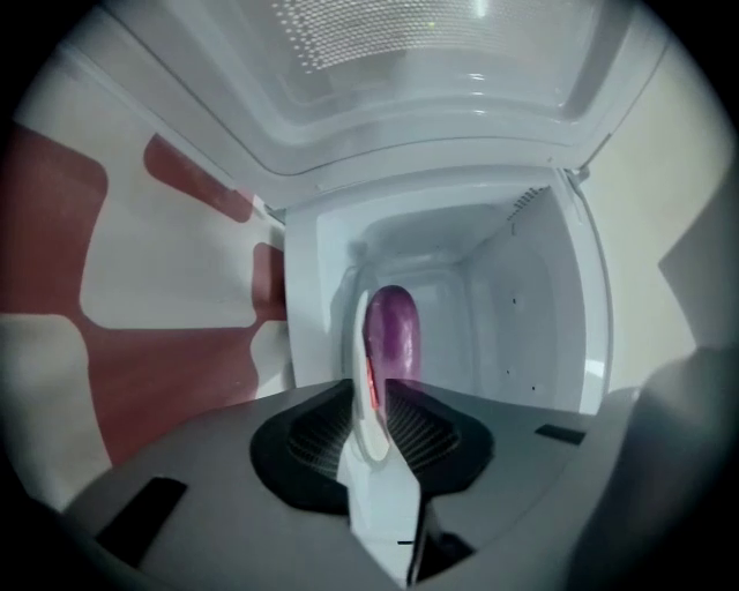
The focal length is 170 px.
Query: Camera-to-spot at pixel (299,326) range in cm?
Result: 10.0 centimeters.
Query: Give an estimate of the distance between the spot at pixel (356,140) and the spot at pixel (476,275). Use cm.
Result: 26.1 centimeters.
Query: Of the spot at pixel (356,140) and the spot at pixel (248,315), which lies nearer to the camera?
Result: The spot at pixel (356,140).
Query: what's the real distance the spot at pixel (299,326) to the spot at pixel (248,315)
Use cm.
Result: 3.1 centimeters.
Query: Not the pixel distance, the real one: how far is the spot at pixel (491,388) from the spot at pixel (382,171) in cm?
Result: 32.4 centimeters.
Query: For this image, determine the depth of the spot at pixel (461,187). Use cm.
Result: 9.3 centimeters.
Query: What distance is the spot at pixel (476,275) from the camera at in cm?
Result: 25.4 centimeters.
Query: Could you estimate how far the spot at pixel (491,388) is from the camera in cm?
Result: 22.9 centimeters.
